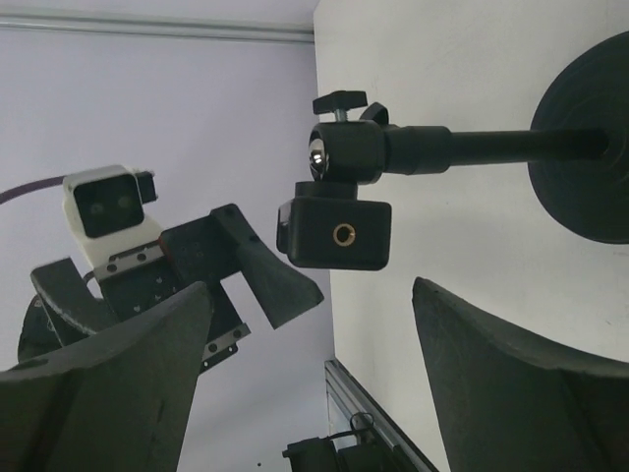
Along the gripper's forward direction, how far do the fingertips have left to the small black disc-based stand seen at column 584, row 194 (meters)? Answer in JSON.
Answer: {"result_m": 0.084}
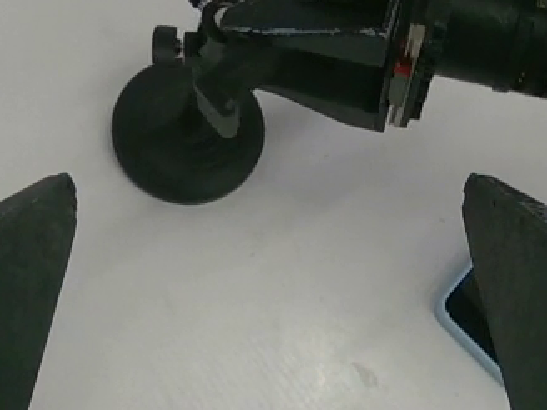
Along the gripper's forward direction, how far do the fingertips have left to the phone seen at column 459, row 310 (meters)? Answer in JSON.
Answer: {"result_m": 0.101}
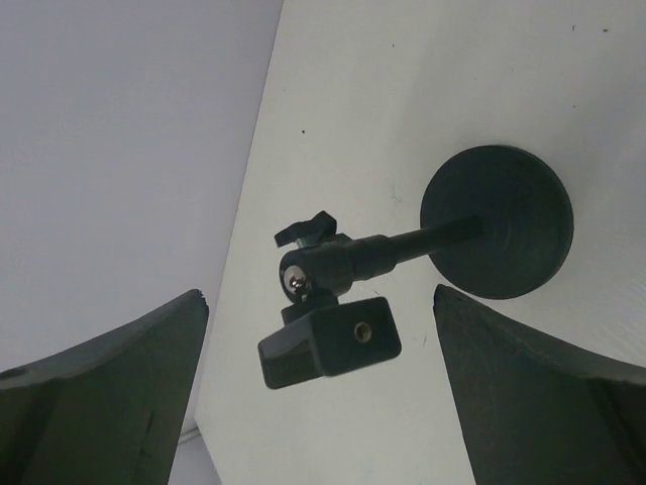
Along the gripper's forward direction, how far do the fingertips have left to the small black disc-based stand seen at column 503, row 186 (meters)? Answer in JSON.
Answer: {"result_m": 0.117}
